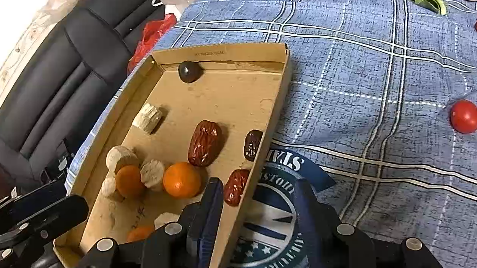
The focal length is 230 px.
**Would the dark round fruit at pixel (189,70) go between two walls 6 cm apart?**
yes

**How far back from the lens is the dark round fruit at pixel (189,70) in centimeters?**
27 cm

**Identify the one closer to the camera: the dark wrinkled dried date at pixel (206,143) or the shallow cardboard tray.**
the dark wrinkled dried date

